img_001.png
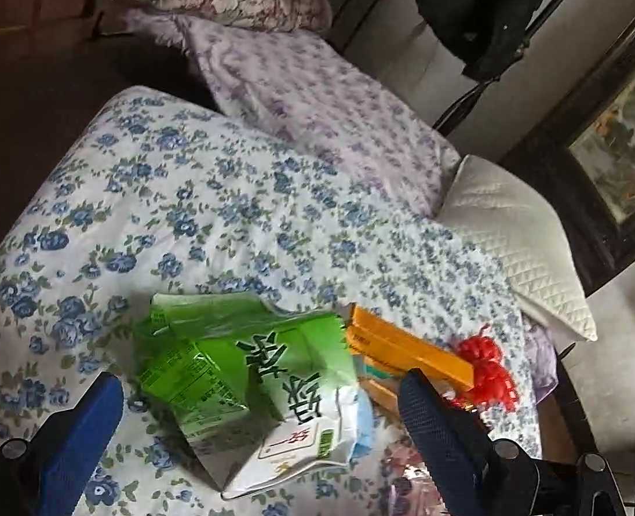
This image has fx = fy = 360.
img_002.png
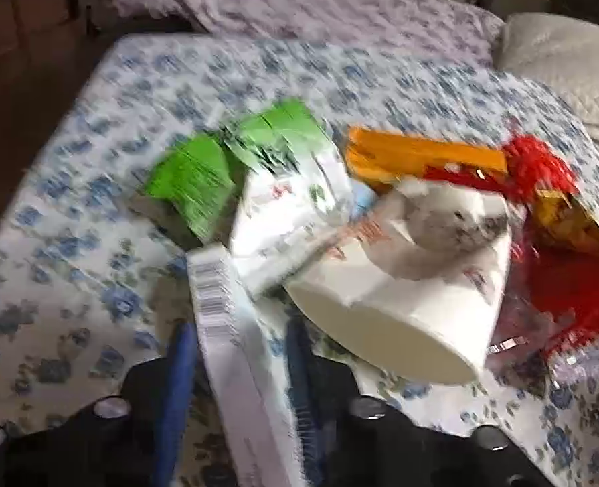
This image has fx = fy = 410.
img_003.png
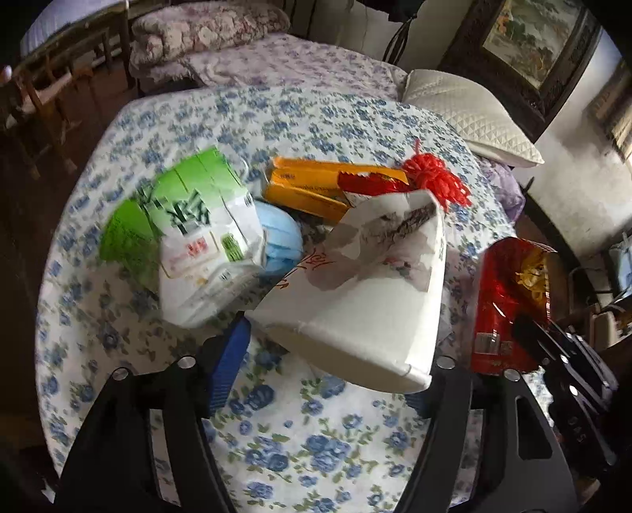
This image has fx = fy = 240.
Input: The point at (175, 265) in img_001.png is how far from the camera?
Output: Its depth is about 19 cm.
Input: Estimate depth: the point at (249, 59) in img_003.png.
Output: The camera is 71 cm from the point at (249, 59) in img_003.png.
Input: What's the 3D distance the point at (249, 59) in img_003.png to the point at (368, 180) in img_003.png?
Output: They're about 98 cm apart.
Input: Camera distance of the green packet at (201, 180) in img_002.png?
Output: Estimated at 18 cm.
